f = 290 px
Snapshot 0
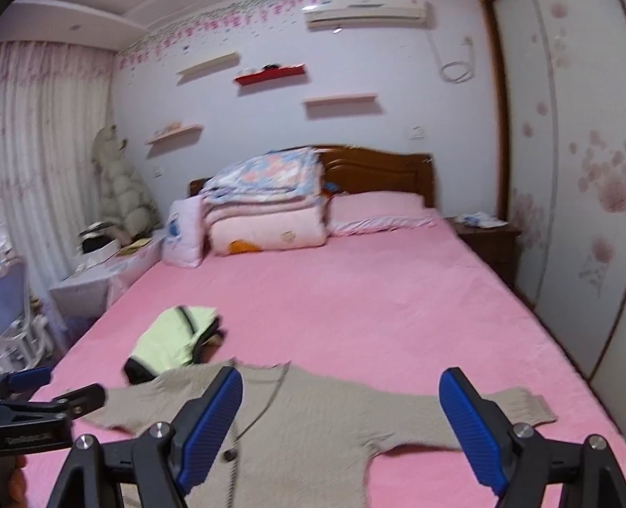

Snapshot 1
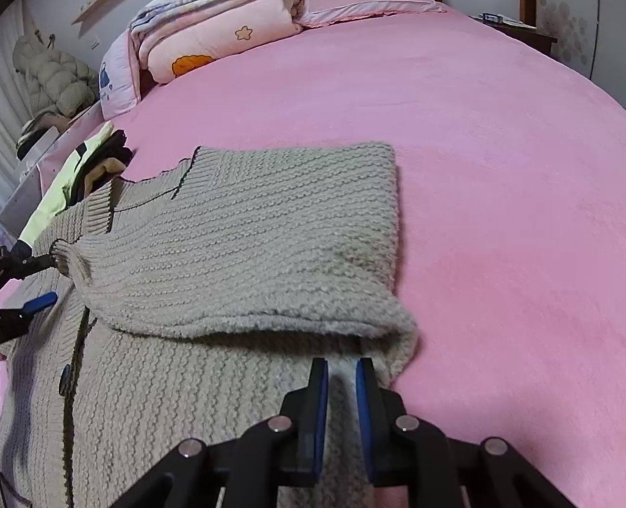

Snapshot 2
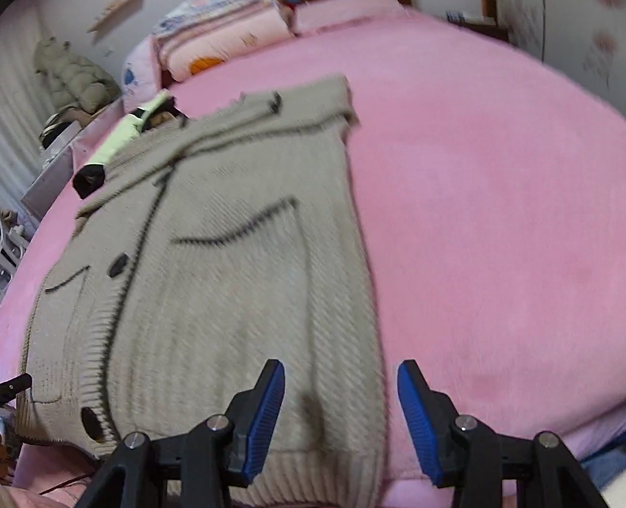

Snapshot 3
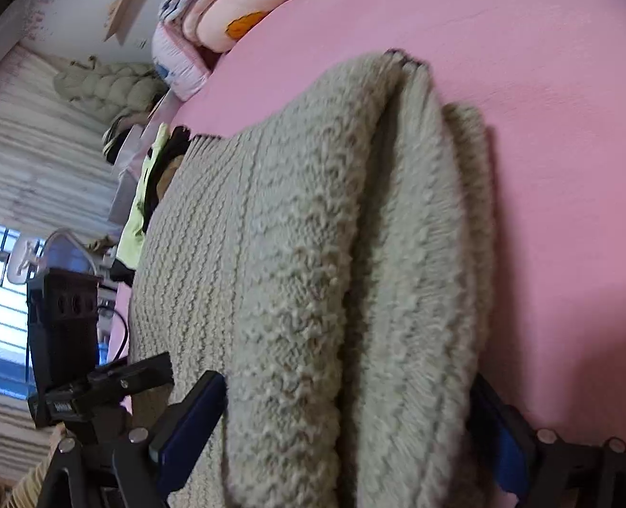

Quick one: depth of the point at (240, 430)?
7.3 centimeters
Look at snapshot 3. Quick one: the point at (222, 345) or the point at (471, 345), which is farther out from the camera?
the point at (222, 345)
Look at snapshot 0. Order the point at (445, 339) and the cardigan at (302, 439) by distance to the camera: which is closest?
the cardigan at (302, 439)
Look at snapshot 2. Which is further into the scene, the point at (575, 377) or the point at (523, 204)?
the point at (523, 204)
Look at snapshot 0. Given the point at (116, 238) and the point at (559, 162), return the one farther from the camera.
the point at (116, 238)
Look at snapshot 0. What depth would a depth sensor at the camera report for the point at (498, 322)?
72.4 centimeters
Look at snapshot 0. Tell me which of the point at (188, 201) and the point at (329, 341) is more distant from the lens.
the point at (188, 201)
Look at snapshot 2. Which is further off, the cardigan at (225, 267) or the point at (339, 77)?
the point at (339, 77)
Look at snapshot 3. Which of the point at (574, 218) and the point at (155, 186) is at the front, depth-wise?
the point at (574, 218)
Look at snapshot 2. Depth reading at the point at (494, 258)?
15.9 centimeters
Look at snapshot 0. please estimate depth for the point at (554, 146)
116.9 centimeters
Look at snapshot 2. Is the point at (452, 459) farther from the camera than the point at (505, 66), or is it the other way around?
the point at (505, 66)
